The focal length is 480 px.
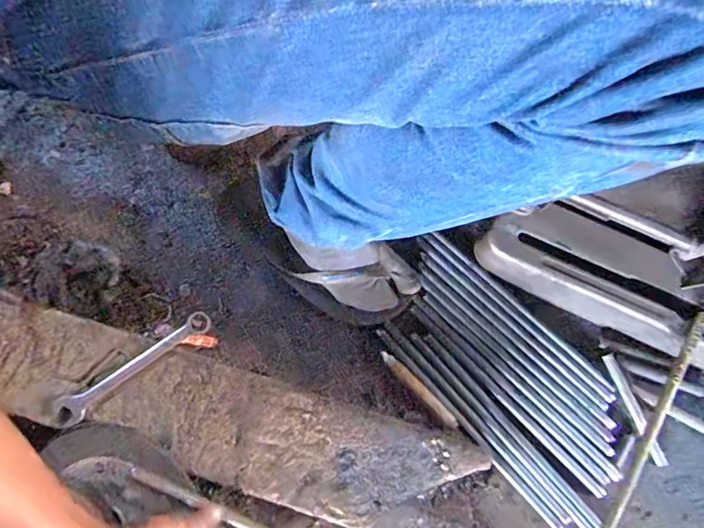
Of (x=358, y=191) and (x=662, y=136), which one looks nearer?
(x=662, y=136)

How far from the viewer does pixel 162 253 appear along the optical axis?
2.089ft

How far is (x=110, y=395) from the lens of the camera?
538mm

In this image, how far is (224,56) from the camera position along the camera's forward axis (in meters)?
0.233

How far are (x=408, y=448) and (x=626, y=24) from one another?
47.4 centimetres

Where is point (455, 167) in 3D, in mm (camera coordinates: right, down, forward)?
(49, -46, 226)

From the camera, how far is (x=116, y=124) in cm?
66.7

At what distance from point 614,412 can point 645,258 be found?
0.623ft

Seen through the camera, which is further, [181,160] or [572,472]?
[181,160]

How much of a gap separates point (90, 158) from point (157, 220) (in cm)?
13.5

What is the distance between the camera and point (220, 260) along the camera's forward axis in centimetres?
63.5

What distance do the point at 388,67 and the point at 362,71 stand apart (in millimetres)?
13

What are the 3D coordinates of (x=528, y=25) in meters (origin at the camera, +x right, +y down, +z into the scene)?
(0.059, -0.079, 0.159)

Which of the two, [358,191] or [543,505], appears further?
[543,505]

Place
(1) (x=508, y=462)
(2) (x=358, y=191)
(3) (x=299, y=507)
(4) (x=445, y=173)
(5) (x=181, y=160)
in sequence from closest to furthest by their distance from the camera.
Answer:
(4) (x=445, y=173)
(2) (x=358, y=191)
(3) (x=299, y=507)
(1) (x=508, y=462)
(5) (x=181, y=160)

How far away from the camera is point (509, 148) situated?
0.663 ft

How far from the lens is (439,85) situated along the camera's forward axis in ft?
0.610

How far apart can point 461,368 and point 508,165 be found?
0.433 meters

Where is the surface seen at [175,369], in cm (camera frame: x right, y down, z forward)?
(-20.1, 12.1, 54.4)

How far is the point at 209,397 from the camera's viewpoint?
1.768 ft

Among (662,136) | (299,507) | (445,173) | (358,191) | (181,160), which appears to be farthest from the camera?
(181,160)

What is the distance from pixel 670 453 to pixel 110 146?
0.823 m

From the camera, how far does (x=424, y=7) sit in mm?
168
